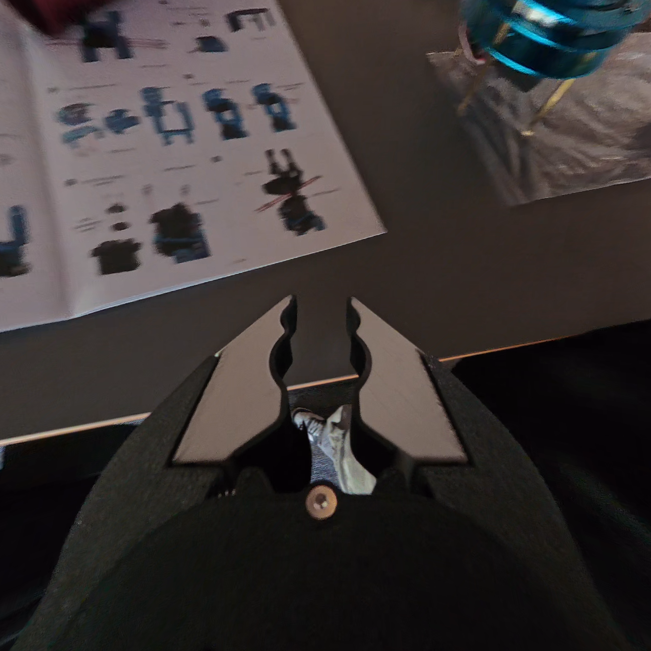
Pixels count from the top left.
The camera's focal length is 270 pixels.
Query: Distance of point x=143, y=359 from the lens (inches)?
Result: about 6.4 inches
Query: What's the range from the camera to the dark table at pixel x=440, y=268 (inches)?
Result: about 7.9 inches
Query: For this image, determine the depth of point x=17, y=447. Give it in inches.
Result: about 19.2 inches
Query: If I'm looking through this camera, how far away is the white instruction sheet at pixel x=169, y=148 (inches)?
Result: about 7.9 inches
